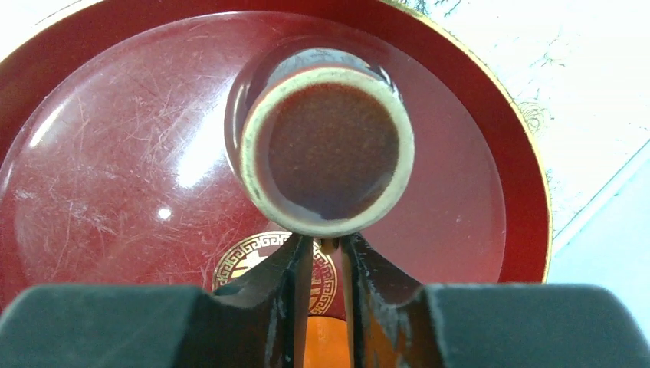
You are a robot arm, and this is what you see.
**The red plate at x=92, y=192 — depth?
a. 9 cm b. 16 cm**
b

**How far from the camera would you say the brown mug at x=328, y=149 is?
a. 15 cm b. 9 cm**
b

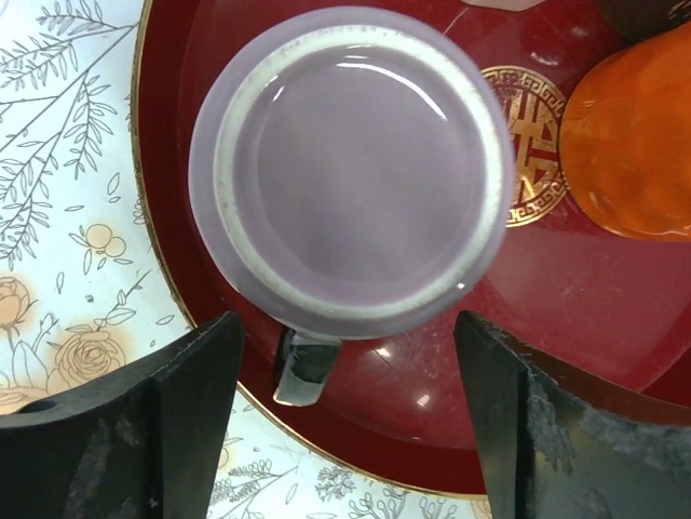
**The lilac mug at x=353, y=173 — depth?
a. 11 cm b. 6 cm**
a

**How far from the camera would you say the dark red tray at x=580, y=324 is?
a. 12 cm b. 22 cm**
b

